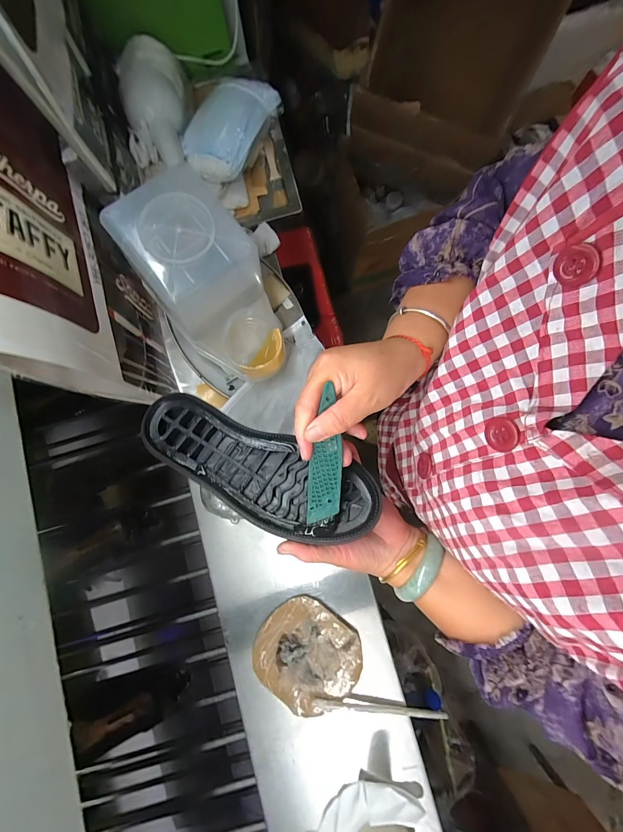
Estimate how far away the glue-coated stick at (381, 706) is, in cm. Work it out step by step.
Edges: (314, 700), (447, 712)
Actual span ≈ 19.4 cm
Span in pixels = √((447 − 314)² + (712 − 700)²) = 134 px
Focal length ≈ 330 px
Distance from the camera = focal length × actual span / span in pixels = 330 × 19.4 / 134 = 47.8 cm
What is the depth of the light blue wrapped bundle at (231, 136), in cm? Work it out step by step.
Edges: (259, 80), (201, 177)
Actual span ≈ 18.7 cm
Span in pixels = √((259 − 201)² + (177 − 80)²) = 113 px
Distance from the camera = focal length × actual span / span in pixels = 330 × 18.7 / 113 = 54.6 cm
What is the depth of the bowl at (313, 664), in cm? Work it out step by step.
Edges: (267, 617), (349, 694)
Actual span ≈ 17.1 cm
Span in pixels = √((349 − 267)² + (694 − 617)²) = 112 px
Distance from the camera = focal length × actual span / span in pixels = 330 × 17.1 / 112 = 50.4 cm
